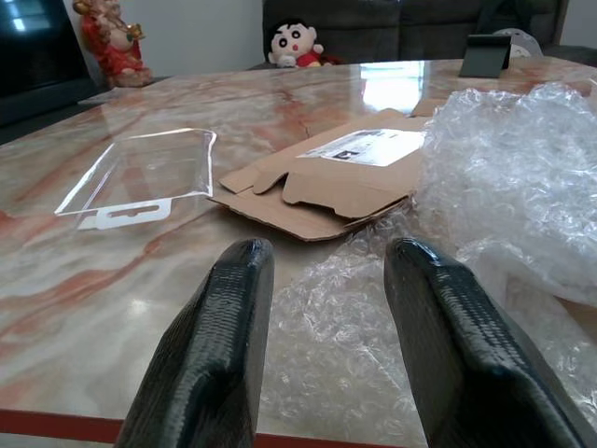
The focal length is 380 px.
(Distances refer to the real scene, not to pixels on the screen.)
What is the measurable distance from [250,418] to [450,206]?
0.383ft

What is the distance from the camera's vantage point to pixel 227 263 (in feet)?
0.26

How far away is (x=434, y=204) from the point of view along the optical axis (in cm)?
16.1

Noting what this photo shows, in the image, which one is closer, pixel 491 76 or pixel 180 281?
pixel 180 281

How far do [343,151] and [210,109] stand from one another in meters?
0.32

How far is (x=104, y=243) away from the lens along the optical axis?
0.826 ft

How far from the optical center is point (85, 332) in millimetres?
181

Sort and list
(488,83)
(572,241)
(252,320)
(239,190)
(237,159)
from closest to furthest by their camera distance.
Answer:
(252,320)
(572,241)
(239,190)
(237,159)
(488,83)

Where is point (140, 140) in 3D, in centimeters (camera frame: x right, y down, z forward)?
(-18.7, -9.7, 43.8)

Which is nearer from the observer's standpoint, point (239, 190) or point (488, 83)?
point (239, 190)

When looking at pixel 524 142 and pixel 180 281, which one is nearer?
pixel 524 142

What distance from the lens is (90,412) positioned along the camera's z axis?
14.3 centimetres

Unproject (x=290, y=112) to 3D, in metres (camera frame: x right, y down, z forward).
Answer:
(-0.014, -0.150, 0.512)

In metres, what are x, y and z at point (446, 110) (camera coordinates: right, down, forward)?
(0.060, -0.047, 0.155)

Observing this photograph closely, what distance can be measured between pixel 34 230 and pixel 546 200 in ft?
1.04

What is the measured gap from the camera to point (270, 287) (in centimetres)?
10.0

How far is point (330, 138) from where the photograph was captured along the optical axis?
14.41 inches

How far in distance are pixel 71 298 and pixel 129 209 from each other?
7.3 cm

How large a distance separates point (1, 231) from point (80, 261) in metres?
0.10

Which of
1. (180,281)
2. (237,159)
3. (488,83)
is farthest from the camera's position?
(488,83)

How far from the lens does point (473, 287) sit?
0.222 feet

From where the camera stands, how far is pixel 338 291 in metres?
0.17

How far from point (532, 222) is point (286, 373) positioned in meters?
0.10
